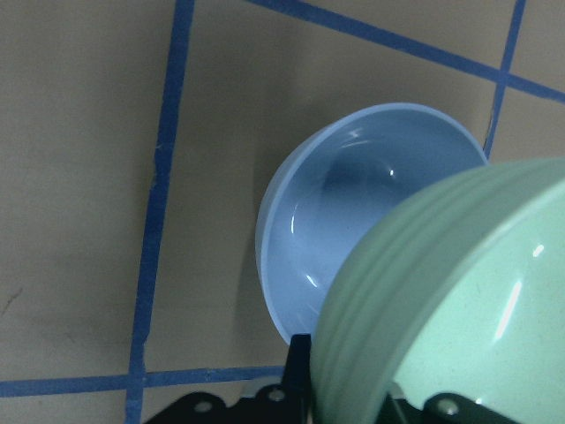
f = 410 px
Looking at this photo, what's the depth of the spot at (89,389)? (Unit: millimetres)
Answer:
Approximately 260 millimetres.
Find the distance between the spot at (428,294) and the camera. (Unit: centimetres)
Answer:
9.4 centimetres.
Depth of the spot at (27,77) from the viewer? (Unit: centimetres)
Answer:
It's about 20.8 centimetres away.
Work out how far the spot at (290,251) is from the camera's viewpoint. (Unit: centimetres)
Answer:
Close to 27.8 centimetres.
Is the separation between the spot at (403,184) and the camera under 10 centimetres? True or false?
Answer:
false
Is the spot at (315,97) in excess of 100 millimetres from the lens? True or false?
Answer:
true
